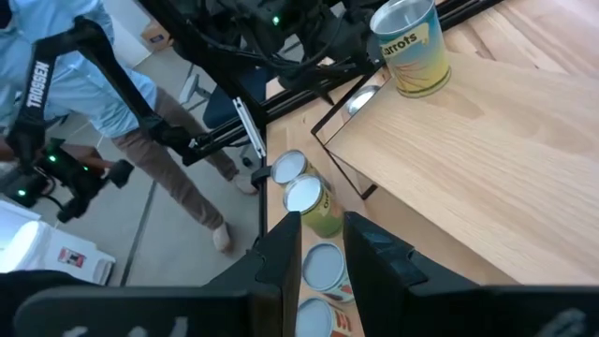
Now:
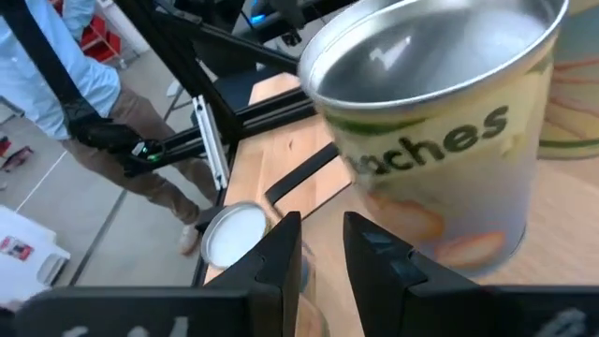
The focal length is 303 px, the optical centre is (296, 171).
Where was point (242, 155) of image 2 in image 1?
[271, 134]
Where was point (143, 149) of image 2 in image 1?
[195, 143]
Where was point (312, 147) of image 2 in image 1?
[319, 117]
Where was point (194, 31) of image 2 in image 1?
[231, 55]
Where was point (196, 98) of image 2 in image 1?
[235, 99]
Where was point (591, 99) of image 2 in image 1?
[417, 73]
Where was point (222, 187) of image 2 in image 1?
[262, 156]
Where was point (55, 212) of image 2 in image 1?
[90, 227]
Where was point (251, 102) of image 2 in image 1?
[267, 96]
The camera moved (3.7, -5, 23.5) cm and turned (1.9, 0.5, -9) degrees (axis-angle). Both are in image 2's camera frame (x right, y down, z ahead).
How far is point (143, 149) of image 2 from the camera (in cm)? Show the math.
Same point in image 1: (195, 143)
Lens distortion: small
Without the rotation = (195, 143) rotated by (-1.9, -0.5, 9) degrees = (197, 137)
Parallax in x = 197 − 143 = 54 px
Pixels from centre = 197 − 296 = -99 px
Depth = (focal length × move right − pixels from centre × move ahead) / parallax = (303 × 3.7 − (-99) × 23.5) / 54 = (1121.1 − (-2326.5)) / 54 = 3447.6 / 54 = 63.8 cm
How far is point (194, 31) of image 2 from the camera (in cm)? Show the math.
Same point in image 1: (231, 55)
Lens distortion: small
Without the rotation = (231, 55) rotated by (-1.9, -0.5, 9) degrees = (247, 57)
Parallax in x = 247 − 194 = 53 px
Pixels from centre = 247 − 296 = -49 px
Depth = (focal length × move right − pixels from centre × move ahead) / parallax = (303 × 3.7 − (-49) × 23.5) / 53 = (1121.1 − (-1151.5)) / 53 = 2272.6 / 53 = 42.9 cm
